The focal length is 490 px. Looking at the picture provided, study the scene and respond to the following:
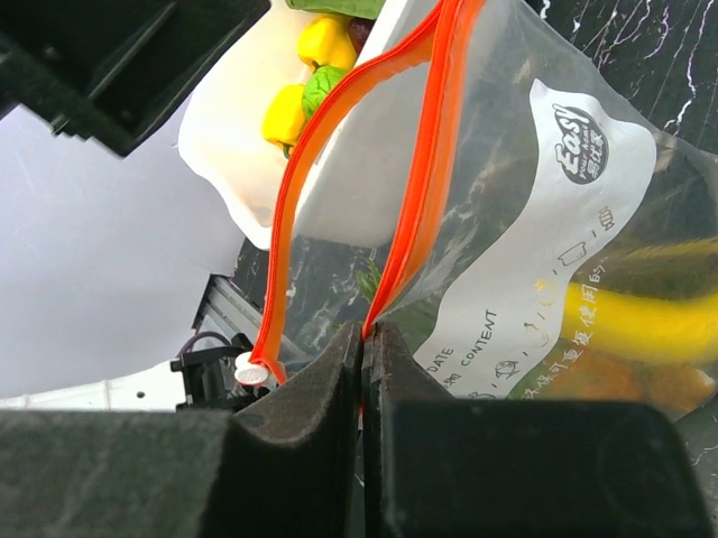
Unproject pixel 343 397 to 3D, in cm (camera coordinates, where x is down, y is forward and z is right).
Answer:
(2.6, 10.0, -0.3)

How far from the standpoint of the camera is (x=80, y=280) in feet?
2.235

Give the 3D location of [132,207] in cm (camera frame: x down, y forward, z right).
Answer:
(-8.4, 68.9, -30.9)

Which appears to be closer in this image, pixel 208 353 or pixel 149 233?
pixel 208 353

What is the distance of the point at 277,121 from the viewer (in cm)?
60.7

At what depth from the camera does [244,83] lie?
0.616 m

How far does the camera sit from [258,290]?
0.696 meters

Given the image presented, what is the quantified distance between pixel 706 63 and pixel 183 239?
26.17 inches

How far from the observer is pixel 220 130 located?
0.624m

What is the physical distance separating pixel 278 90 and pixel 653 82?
1.461ft

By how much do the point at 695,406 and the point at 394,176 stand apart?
29.5cm

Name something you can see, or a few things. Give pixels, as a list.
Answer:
- yellow banana (690, 313)
- bag (589, 224)

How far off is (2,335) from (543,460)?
2.564ft

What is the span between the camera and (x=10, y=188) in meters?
0.603

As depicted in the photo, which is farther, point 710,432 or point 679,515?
point 710,432

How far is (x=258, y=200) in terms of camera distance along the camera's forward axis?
1.698ft

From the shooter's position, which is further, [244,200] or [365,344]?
[244,200]

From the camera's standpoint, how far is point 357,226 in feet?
1.485
